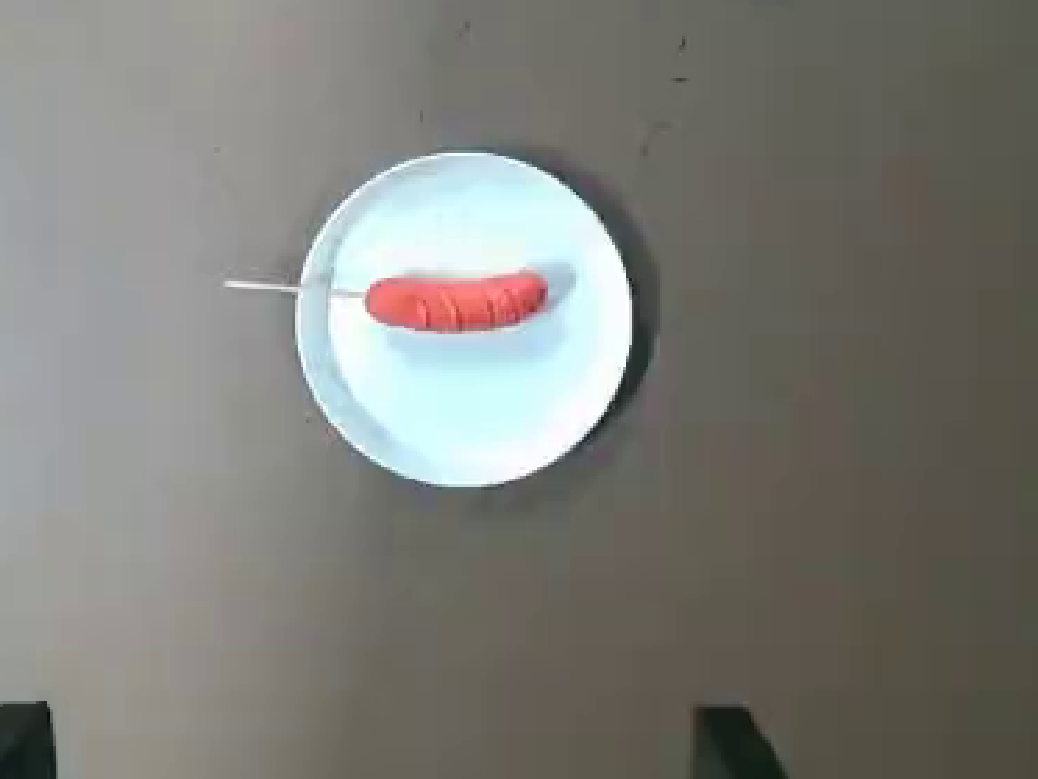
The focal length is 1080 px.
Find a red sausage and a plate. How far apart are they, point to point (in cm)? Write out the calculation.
Red sausage: at (416, 304), depth ≈ 57.8 cm
Plate: at (452, 410), depth ≈ 61.2 cm
Difference across the image ≈ 6.2 cm
Depth difference = 61.2 − 57.8 = 3.4 cm
Straight-line distance = √(difference across the image² + depth difference²) = √(6.2² + 3.4²) = 7.1 cm
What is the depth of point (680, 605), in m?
0.621
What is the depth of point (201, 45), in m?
0.597
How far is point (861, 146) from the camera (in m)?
0.589
